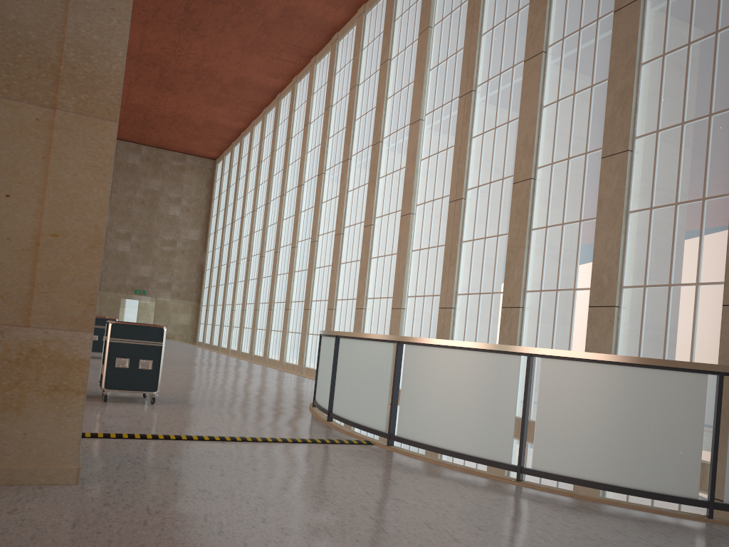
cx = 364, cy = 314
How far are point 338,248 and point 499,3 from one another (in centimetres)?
1280

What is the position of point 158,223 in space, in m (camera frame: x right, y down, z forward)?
(-18.95, -8.41, 57.93)

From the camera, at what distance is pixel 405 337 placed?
982 centimetres

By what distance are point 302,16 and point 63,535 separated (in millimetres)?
31303

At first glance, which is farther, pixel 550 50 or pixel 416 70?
pixel 416 70

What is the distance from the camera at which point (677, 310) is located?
12630 millimetres

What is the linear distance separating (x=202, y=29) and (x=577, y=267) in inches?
1065

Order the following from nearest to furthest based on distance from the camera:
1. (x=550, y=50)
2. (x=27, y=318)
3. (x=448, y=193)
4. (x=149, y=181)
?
(x=27, y=318) → (x=550, y=50) → (x=448, y=193) → (x=149, y=181)

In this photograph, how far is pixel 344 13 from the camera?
100 ft

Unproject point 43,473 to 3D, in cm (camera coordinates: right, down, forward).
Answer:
(-300, 148, 588)

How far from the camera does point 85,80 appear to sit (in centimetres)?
604

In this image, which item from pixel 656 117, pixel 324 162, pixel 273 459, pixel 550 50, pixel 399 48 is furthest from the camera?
pixel 324 162

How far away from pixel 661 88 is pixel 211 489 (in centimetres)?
1259

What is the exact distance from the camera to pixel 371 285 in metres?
25.8

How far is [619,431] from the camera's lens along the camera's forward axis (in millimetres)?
7593

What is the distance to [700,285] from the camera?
12.2m

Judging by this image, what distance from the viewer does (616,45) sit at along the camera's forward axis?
1470cm

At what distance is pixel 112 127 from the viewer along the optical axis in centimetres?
614

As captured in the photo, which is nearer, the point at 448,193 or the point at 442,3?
the point at 448,193

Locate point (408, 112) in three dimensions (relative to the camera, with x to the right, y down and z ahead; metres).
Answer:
(1.70, -7.84, 24.47)

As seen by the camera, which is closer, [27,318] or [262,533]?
[262,533]

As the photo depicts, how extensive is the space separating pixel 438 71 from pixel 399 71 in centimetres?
341

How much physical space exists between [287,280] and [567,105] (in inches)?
859
